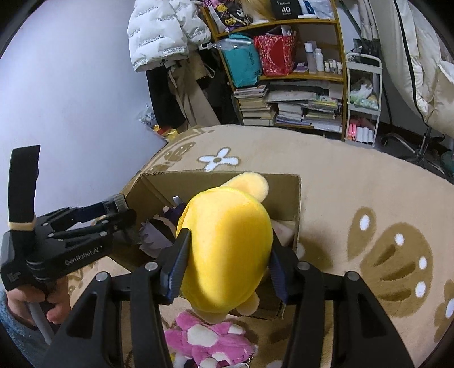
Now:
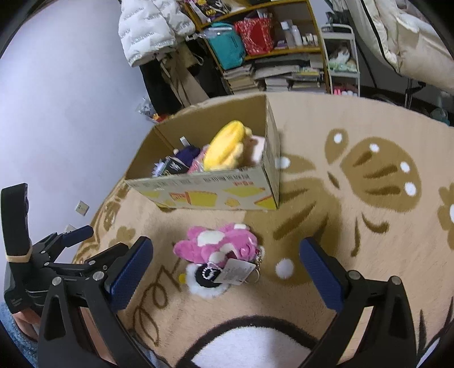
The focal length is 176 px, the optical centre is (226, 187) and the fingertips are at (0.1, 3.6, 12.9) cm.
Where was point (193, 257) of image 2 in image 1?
[182, 351]
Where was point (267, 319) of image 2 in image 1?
out of view
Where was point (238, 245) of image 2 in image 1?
[232, 356]
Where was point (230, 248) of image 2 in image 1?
[223, 358]
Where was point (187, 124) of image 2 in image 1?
[184, 181]
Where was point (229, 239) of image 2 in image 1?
[223, 347]
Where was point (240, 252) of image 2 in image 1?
[233, 361]
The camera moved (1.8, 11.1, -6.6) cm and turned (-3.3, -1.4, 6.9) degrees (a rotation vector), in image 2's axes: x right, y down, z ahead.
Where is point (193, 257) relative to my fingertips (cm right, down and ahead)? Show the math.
In image 1: (182, 351)
Lens distortion: too large to triangulate
Estimated depth ≈ 22.6 cm
Right of the camera ≈ -4.5 cm
Down from the camera ≈ 9.6 cm
From the fingertips = (right, down, depth) - fingertips = (-4.5, 9.6, 22.6) - (0.1, 3.6, 12.9) = (-4.6, 6.0, 9.7) cm
Would closing now pinch that exact spot? no
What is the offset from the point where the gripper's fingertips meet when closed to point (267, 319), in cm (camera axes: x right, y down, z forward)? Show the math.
In image 1: out of view, so can't triangulate
Estimated depth ≈ 17.2 cm
Right of the camera ≈ 5.3 cm
Down from the camera ≈ 16.7 cm
From the fingertips = (right, down, depth) - fingertips = (5.3, 16.7, 17.2) - (0.1, 3.6, 12.9) = (5.2, 13.1, 4.3) cm
Would closing now pinch that exact spot? no
